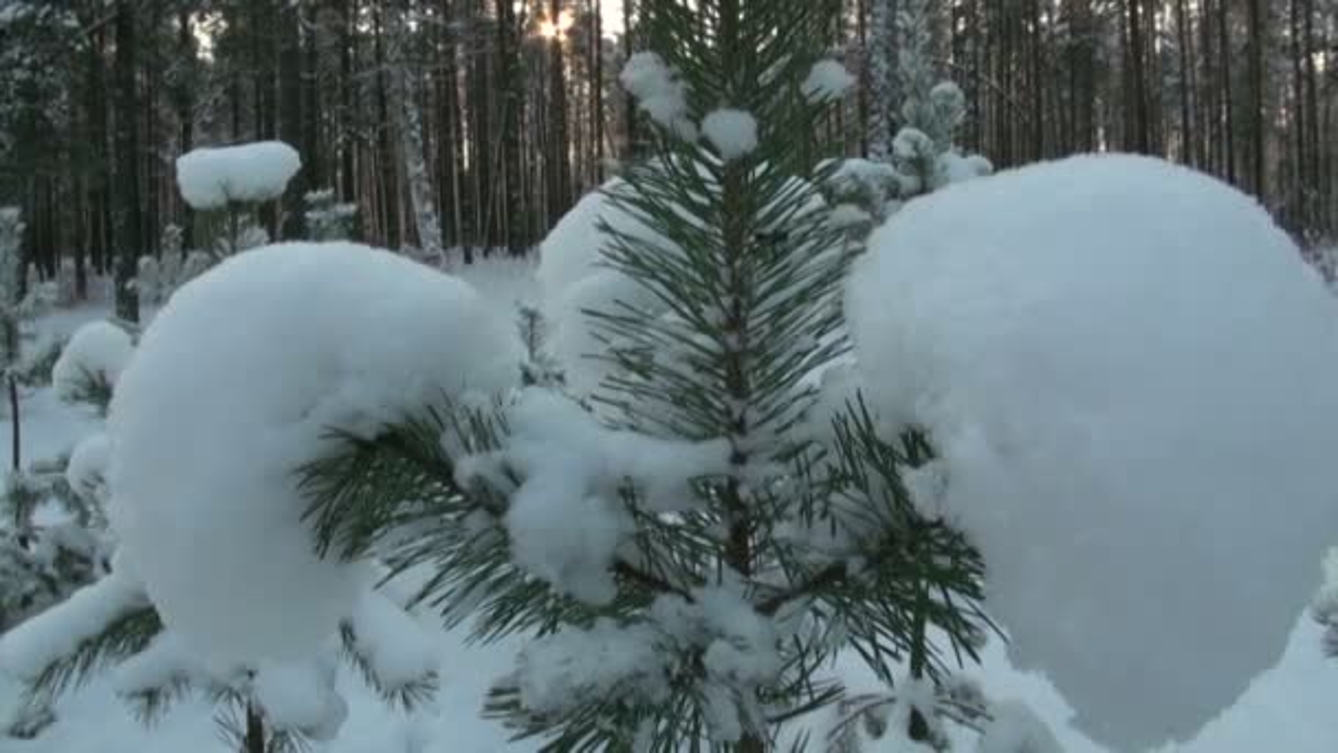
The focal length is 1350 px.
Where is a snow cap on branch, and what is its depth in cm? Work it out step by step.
Position in the image: (276, 421)
Edges: (157, 606), (390, 254)
Apparent span = sqrt((390 - 157)^2 + (606 - 254)^2) = 422 px
Real span: about 25.0 cm
Distance = focal length * real span / apparent span = 1350 * 25.0 / 422 = 80.0 cm
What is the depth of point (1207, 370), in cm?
65.0
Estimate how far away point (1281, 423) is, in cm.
65.1
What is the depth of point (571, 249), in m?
0.981
